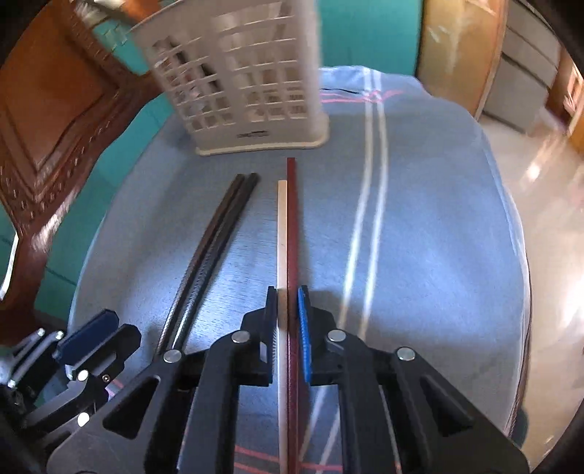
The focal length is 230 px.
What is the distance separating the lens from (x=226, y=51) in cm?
11.1

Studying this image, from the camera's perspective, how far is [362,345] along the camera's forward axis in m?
0.071

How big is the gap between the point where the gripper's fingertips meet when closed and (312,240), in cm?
3.9

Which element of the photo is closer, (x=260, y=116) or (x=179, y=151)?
(x=260, y=116)

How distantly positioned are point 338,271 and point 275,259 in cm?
3.9

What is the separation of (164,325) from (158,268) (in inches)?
1.80

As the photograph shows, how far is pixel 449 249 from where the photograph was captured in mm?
120

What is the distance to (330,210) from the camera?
0.151 metres

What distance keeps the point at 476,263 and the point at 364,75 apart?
0.242 metres

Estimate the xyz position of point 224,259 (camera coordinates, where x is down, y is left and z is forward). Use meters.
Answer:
(0.015, 0.043, 0.146)

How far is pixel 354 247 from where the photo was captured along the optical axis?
0.136 metres

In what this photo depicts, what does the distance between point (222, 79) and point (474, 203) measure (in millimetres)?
214

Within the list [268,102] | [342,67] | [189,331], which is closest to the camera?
[189,331]

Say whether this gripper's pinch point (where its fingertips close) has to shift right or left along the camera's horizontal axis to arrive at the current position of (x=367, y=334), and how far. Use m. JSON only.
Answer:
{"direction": "right", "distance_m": 0.042}

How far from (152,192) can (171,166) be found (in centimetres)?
3.5

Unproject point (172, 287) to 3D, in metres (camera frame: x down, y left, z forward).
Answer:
(0.036, 0.082, 0.141)

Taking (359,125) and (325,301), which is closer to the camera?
(325,301)

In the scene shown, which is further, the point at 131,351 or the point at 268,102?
the point at 268,102

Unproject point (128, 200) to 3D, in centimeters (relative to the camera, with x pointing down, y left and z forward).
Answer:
(-3.4, 15.2, 17.3)

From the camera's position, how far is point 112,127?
153 mm

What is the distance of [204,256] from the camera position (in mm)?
149

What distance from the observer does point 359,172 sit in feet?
0.535

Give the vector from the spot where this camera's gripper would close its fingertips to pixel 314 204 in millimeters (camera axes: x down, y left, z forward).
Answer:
(-59, -17, 27)

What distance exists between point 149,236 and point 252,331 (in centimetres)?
14.0

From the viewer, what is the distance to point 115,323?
0.112 metres

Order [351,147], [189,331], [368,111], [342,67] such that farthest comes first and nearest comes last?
[342,67] > [368,111] > [351,147] > [189,331]

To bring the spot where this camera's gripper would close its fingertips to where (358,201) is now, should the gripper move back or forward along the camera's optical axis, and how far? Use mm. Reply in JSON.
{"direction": "forward", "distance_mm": 22}
